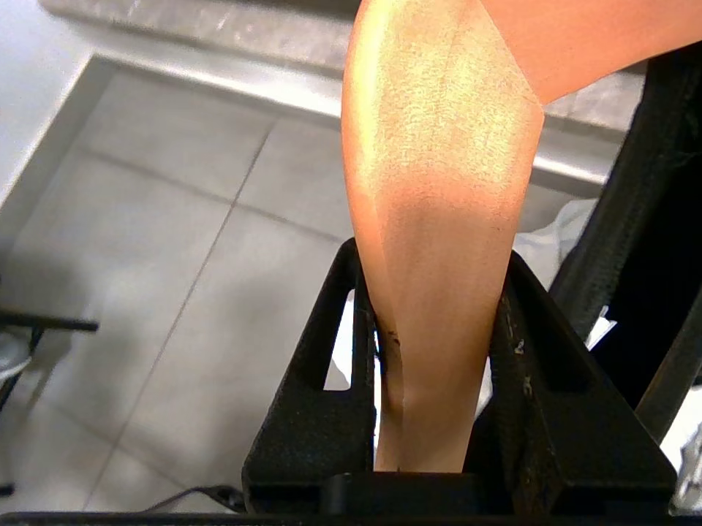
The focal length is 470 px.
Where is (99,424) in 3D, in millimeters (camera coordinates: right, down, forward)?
(-560, 362, 1115)

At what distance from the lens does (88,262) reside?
125.7 cm

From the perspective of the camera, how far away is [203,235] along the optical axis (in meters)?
1.163

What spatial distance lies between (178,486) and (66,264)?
64.8 centimetres

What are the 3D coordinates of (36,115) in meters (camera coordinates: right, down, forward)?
(-0.808, -0.384, 1.299)

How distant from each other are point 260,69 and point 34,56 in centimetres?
64.2

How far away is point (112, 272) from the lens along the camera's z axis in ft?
4.009

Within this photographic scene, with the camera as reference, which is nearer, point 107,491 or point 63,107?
point 107,491

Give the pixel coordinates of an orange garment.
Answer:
(443, 146)

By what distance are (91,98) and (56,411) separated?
839 millimetres

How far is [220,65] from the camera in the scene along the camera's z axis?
3.586 feet

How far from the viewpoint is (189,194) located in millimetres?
1210

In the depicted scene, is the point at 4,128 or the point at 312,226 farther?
the point at 4,128

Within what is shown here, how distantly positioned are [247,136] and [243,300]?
1.359 ft

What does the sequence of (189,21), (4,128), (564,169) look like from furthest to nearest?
1. (4,128)
2. (189,21)
3. (564,169)

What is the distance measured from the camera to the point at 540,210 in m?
0.909

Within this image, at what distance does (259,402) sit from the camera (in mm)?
1005

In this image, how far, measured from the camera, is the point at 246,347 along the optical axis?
104.7cm
